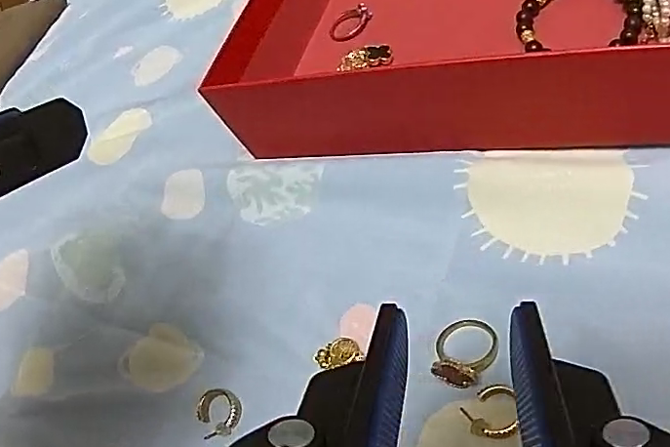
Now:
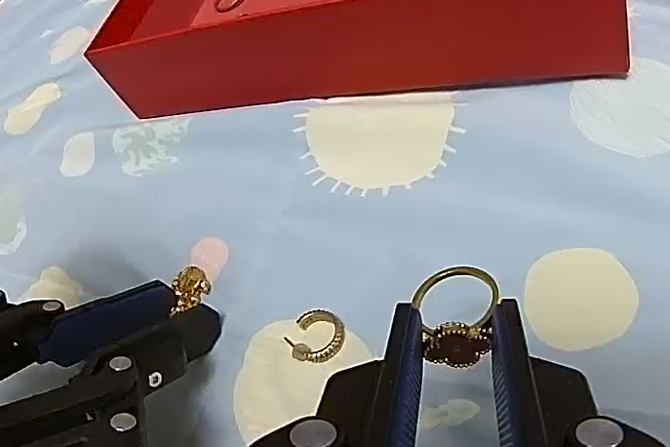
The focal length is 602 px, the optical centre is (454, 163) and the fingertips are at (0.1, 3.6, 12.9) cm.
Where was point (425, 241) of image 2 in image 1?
[609, 313]
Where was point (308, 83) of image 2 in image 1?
[462, 133]
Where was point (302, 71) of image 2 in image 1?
[457, 120]
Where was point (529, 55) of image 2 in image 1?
out of view
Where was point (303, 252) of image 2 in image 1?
[473, 321]
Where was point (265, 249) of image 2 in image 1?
[428, 316]
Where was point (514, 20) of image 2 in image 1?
out of view
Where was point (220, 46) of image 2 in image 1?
[368, 90]
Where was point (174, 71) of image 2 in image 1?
[305, 112]
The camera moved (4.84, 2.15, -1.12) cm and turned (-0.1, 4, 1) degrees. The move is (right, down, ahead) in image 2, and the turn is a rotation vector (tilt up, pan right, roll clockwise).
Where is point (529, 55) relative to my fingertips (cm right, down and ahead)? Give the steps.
Match in image 1: out of view, so can't triangulate
Depth by eye ~ 21.4 cm
Right of the camera = (x - centre x) * depth / focal length = (529 - 454) * 21.4 / 602 = 2.7 cm
Down from the camera = (y - centre y) * depth / focal length = (55 - 163) * 21.4 / 602 = -3.8 cm
From the fingertips = (right, down, depth) - fingertips = (2.7, -3.8, 21.4) - (0.1, 3.6, 12.9) = (2.6, -7.4, 8.5) cm
Would closing now pinch that exact spot? no
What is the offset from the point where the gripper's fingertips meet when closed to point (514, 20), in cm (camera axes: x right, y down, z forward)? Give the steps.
Match in image 1: out of view, so can't triangulate
Depth by eye ~ 20.2 cm
Right of the camera = (x - centre x) * depth / focal length = (514 - 454) * 20.2 / 602 = 2.0 cm
Down from the camera = (y - centre y) * depth / focal length = (20 - 163) * 20.2 / 602 = -4.8 cm
From the fingertips = (right, down, depth) - fingertips = (2.0, -4.8, 20.2) - (0.1, 3.6, 12.9) = (1.9, -8.4, 7.3) cm
Would closing now pinch that exact spot? no
